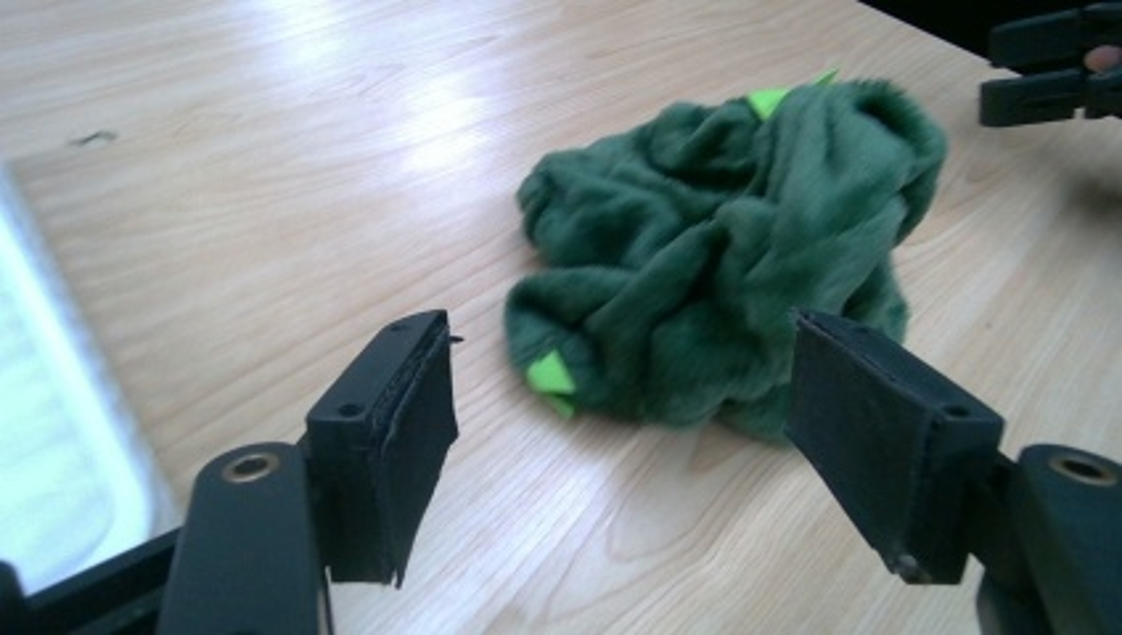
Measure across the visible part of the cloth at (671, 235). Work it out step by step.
Physical size: about 13.6 cm
Opposite edges: (522, 212), (891, 270)
Apparent size = sqrt((891 - 522)^2 + (270 - 212)^2) = 374 px
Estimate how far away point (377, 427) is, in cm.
7.0
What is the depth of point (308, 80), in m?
0.32
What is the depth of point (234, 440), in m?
0.19
